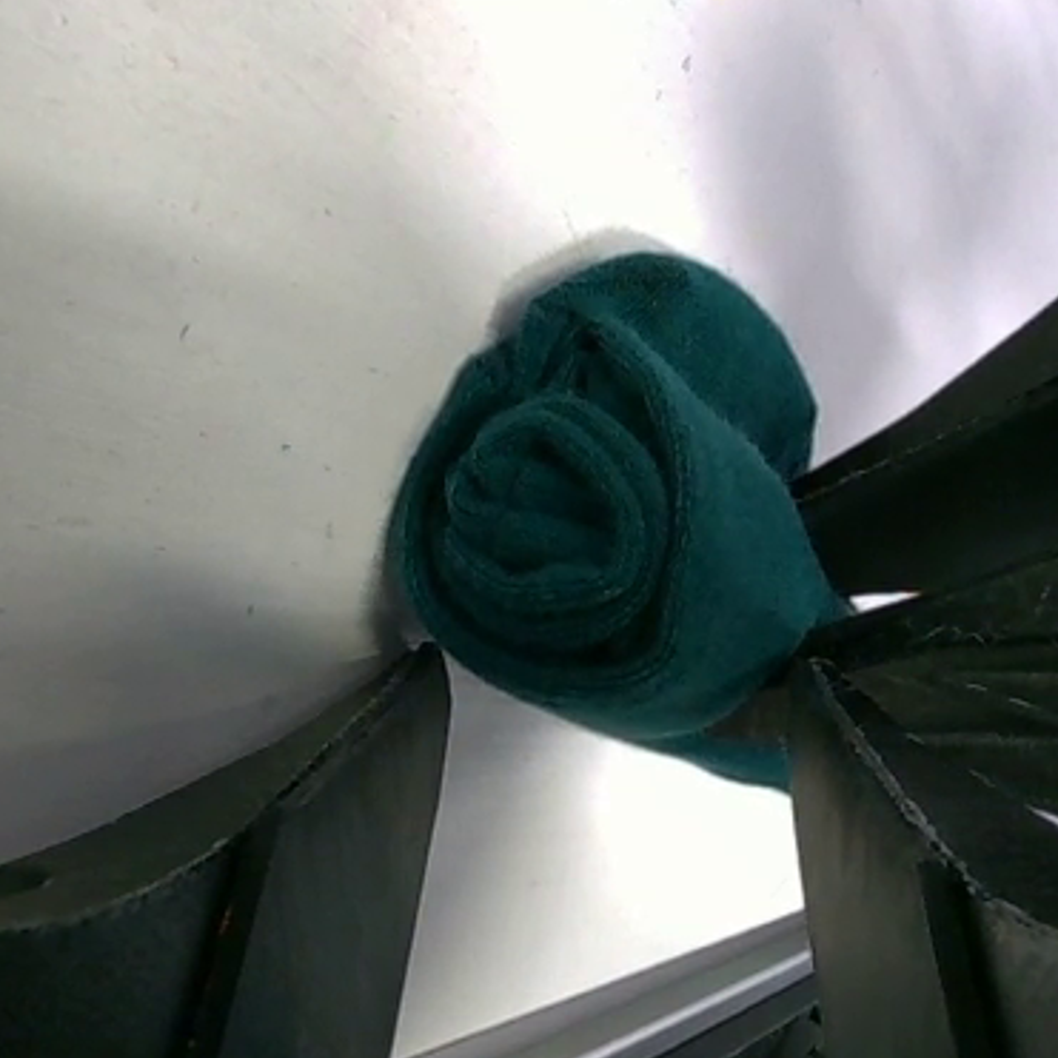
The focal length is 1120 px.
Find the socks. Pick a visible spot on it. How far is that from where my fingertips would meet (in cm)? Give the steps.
Where the fingertips would meet: at (607, 676), depth: about 14.9 cm
Socks: at (614, 523), depth: about 12.3 cm
Ahead = object depth - fingertip depth = 12.3 - 14.9 = -2.6 cm
Right of the fingertips: about 0.2 cm
Down from the fingertips: about -2.0 cm
Total distance = sqrt(ahead^2 + right^2 + down^2) = sqrt((-2.6)^2 + 0.2^2 + (-2.0)^2) = 3.3 cm
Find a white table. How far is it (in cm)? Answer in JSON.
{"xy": [86, 280], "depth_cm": 9.7}
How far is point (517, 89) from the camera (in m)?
0.132
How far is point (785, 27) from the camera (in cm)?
17.4
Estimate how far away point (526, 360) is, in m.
0.137
